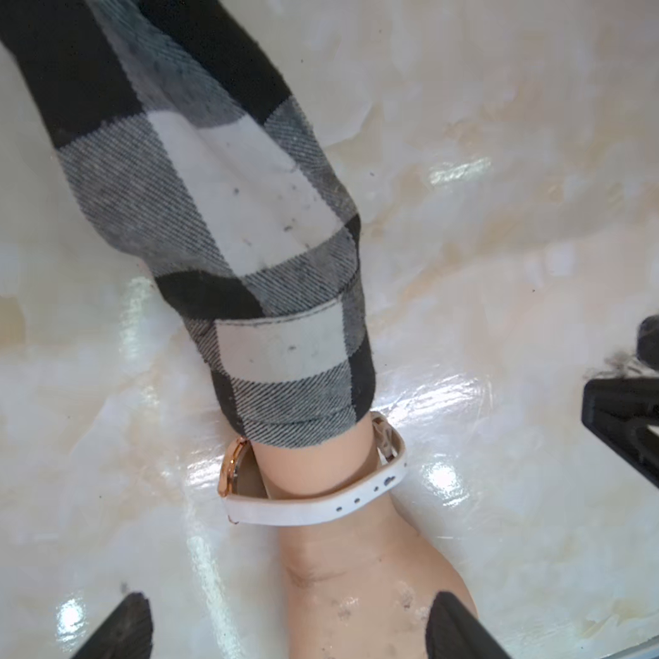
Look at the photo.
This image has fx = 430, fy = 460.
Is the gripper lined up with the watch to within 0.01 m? Nope
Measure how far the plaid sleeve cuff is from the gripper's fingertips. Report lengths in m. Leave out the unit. 0.093
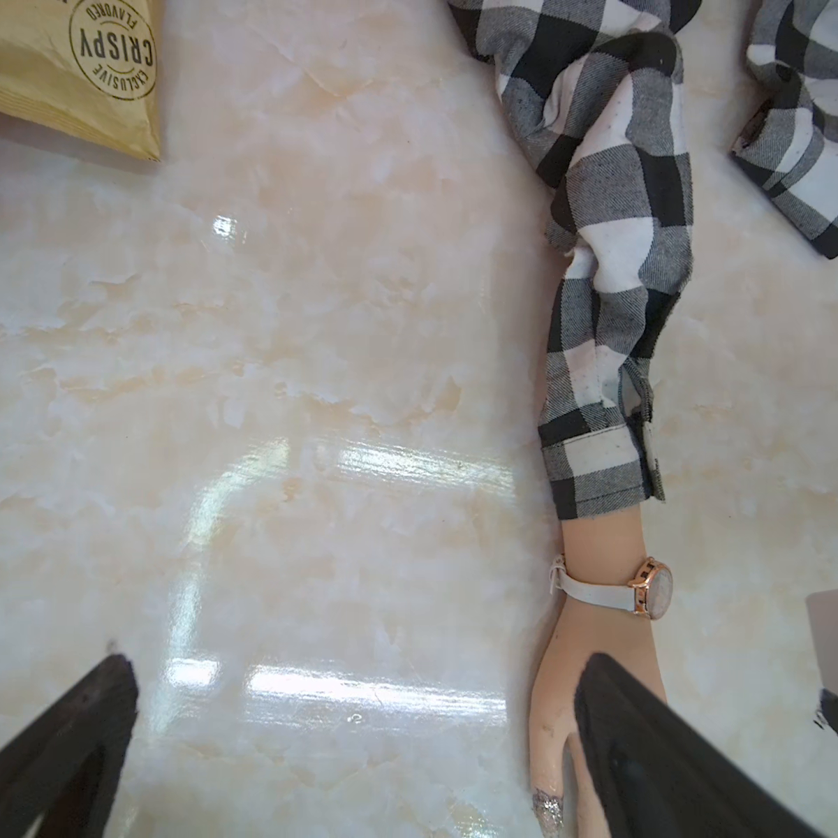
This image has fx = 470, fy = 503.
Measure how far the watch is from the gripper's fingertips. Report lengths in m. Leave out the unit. 0.220
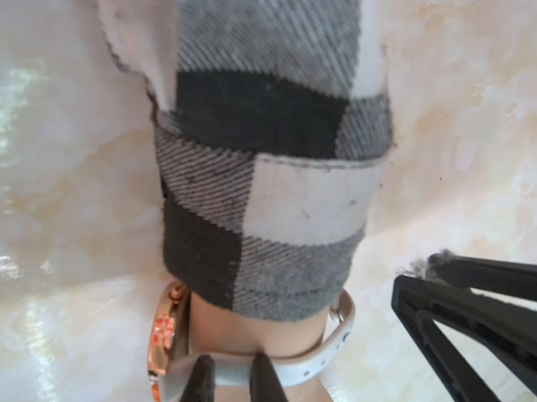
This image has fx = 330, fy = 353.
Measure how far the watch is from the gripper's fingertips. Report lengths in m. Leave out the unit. 0.020
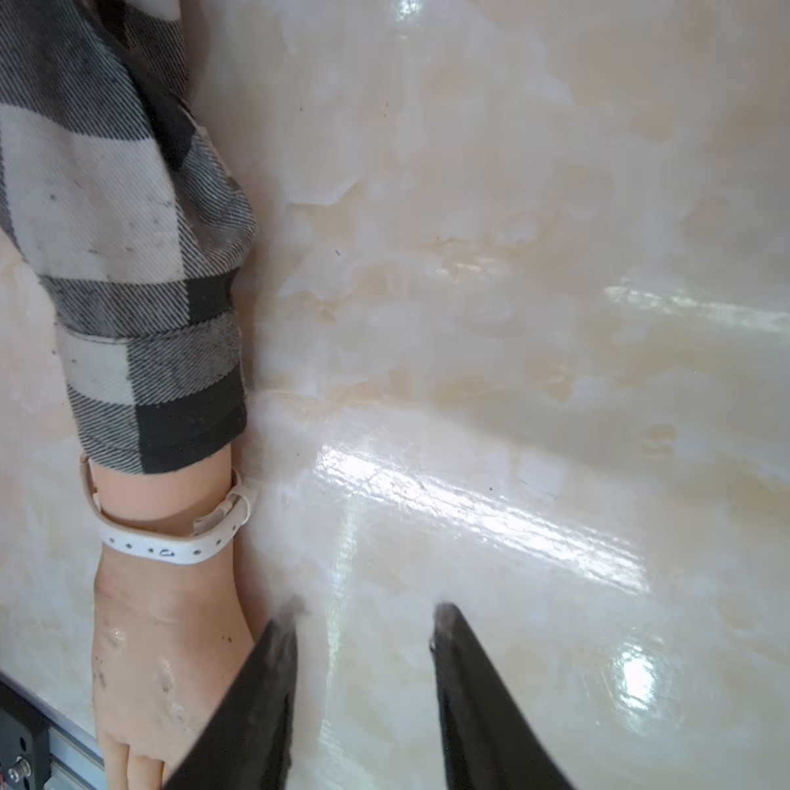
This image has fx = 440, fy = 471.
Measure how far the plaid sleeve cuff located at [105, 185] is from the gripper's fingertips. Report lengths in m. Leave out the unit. 0.115
